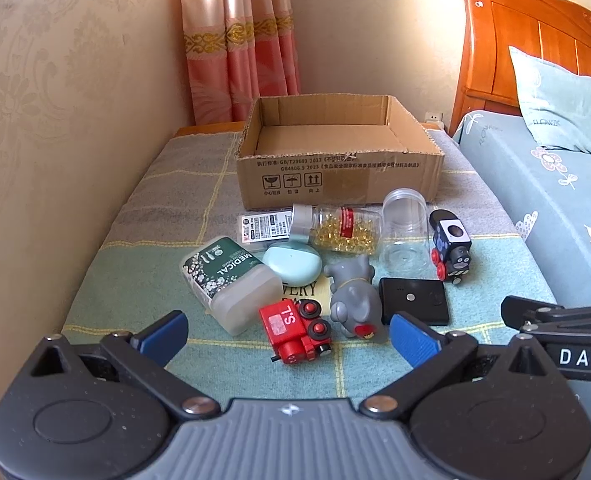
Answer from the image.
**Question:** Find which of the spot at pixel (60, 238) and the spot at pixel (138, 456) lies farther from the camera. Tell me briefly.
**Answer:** The spot at pixel (60, 238) is further away.

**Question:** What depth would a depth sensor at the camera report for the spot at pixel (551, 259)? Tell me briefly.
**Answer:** 56.8cm.

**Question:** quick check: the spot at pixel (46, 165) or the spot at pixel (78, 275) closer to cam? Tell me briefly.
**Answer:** That would be the spot at pixel (46, 165).

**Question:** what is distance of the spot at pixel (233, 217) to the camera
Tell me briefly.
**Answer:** Roughly 37.9cm.

